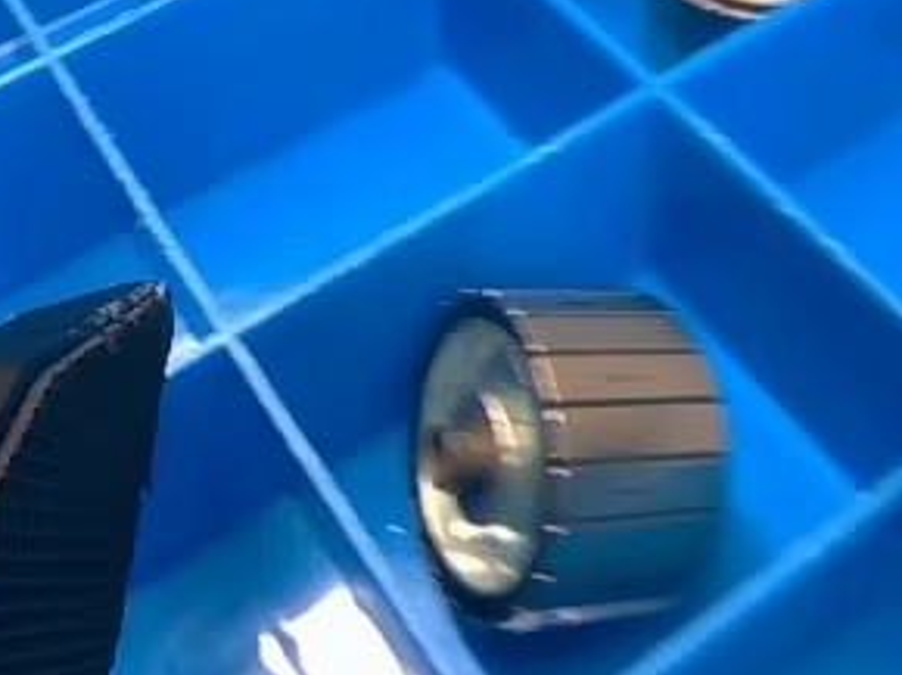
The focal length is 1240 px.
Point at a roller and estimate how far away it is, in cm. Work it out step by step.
Location: (570, 449)
Endpoints: (569, 293), (569, 623)
Size in pixels = 623 − 293 = 330 px
Actual size ≈ 3.3 cm
Depth = focal length × actual size ÷ size in pixels = 1240 × 3.3 ÷ 330 = 12.4 cm
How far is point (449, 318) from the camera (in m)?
0.140
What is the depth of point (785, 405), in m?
0.148
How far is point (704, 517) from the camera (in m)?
0.125
